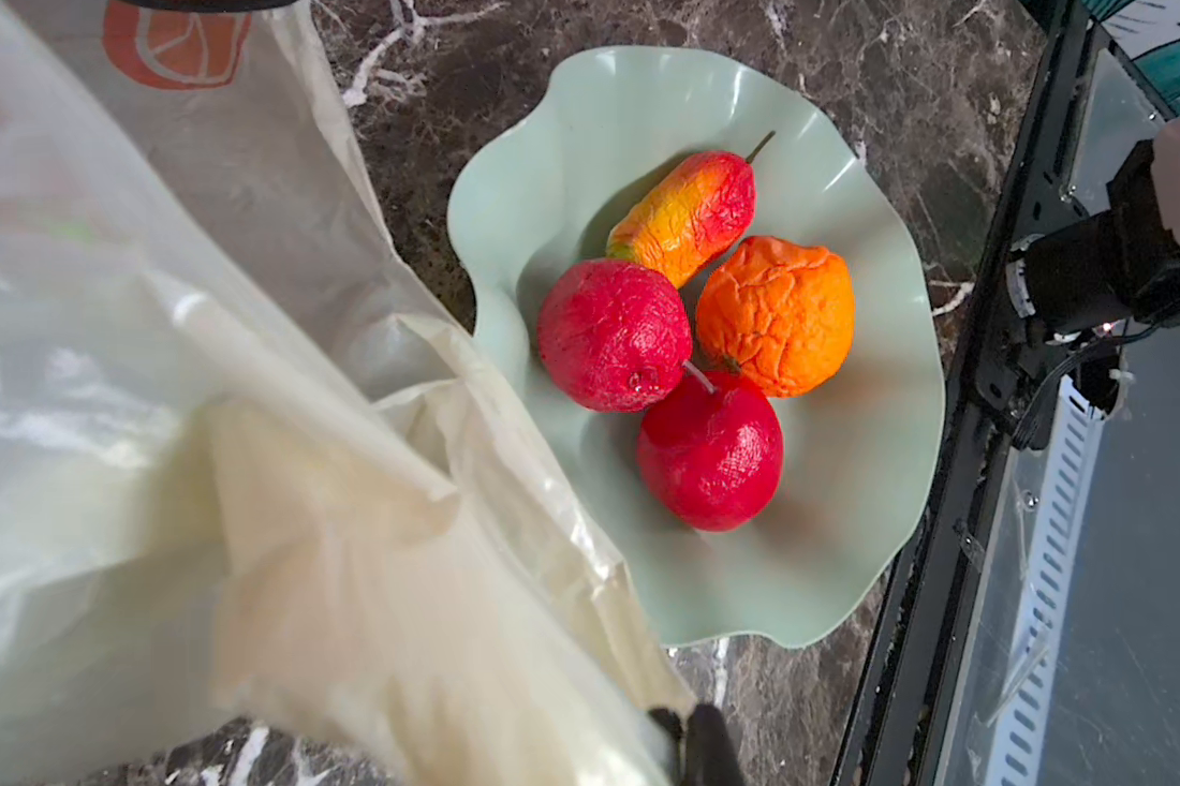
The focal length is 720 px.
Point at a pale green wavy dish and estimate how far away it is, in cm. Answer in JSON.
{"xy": [857, 489], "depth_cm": 31.7}
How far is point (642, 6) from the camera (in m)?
0.380
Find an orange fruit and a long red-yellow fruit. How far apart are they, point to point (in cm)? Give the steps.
Orange fruit: at (778, 313), depth ≈ 29.6 cm
Long red-yellow fruit: at (684, 216), depth ≈ 30.4 cm
Offset across the image ≈ 5.4 cm
Depth offset = 30.4 - 29.6 = 0.8 cm
Total distance = √(offset across the image² + depth offset²) = √(5.4² + 0.8²) = 5.5 cm
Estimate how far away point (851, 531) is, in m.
0.303
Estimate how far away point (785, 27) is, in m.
0.433
